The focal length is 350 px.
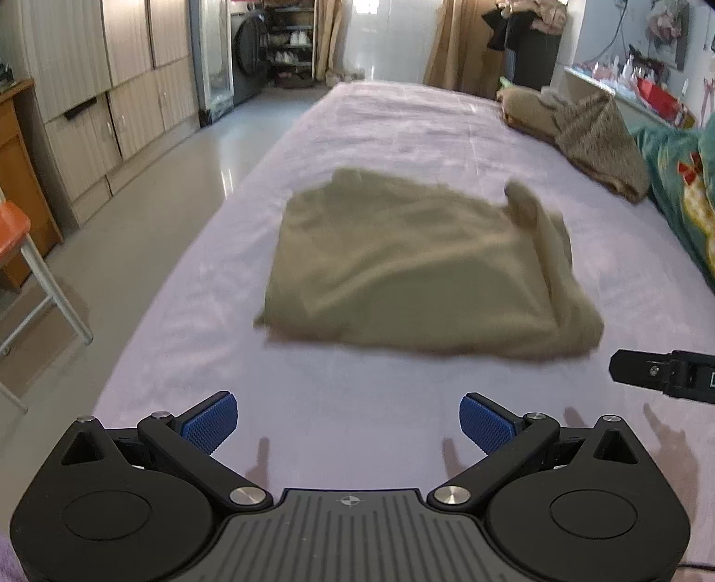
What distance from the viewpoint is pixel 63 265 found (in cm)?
101.4

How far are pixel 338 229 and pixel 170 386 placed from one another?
188 millimetres

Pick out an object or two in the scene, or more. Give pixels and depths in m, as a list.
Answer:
- olive garment (416,264): 0.257 m

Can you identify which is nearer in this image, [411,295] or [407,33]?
[411,295]

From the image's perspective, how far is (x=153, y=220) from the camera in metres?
1.215

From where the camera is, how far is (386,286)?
24.9 centimetres

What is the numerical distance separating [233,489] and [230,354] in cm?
20.2

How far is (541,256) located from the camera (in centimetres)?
27.4

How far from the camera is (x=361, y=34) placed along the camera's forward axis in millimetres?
2469

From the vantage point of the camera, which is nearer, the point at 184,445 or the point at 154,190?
the point at 184,445

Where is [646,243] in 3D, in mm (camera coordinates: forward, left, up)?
(426, -480, 88)

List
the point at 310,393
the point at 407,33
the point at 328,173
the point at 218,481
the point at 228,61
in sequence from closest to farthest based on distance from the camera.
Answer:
1. the point at 218,481
2. the point at 310,393
3. the point at 328,173
4. the point at 228,61
5. the point at 407,33

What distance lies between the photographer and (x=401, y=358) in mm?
245

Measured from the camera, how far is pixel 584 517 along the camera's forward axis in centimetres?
4.3

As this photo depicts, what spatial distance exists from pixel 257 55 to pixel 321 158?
8.418ft

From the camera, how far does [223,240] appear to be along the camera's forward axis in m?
0.346

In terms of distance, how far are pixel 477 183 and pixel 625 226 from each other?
287mm

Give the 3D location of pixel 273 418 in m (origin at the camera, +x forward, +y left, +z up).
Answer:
(0.212, 0.055, -0.083)
